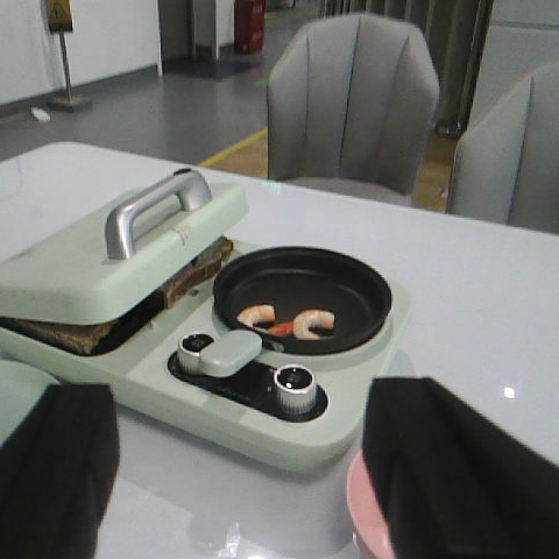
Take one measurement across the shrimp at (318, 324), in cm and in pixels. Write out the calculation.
Real size: about 3.5 cm
Opposite edges: (294, 324), (333, 324)
Apparent size = 333 - 294 = 39 px
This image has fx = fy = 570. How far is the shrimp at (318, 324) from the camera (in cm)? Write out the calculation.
Depth = focal length * real size / apparent size = 570 * 3.5 / 39 = 51.2 cm
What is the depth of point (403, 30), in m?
1.665
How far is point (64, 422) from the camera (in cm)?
9.5
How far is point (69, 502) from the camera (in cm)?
7.8
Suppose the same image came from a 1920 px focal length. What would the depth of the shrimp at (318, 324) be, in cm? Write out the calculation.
Depth = focal length * real size / apparent size = 1920 * 3.5 / 39 = 172.3 cm
